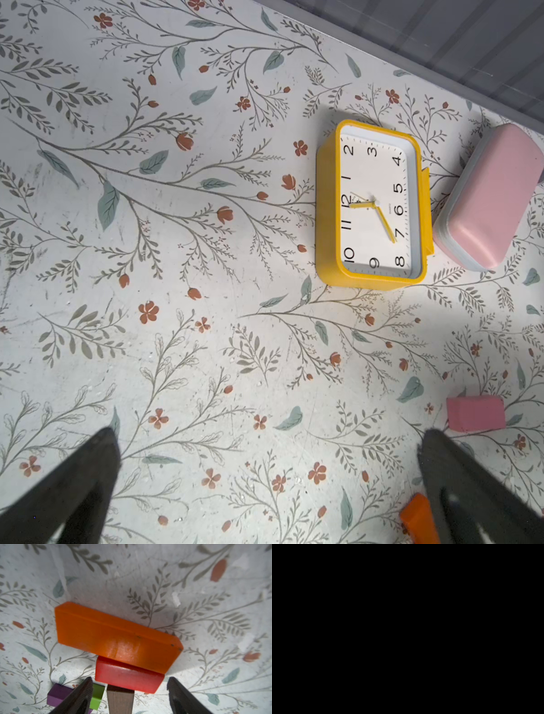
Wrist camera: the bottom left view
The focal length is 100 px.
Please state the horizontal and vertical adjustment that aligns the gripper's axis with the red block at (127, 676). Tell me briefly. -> 0.2 inches left and 0.5 inches up, then it's aligned.
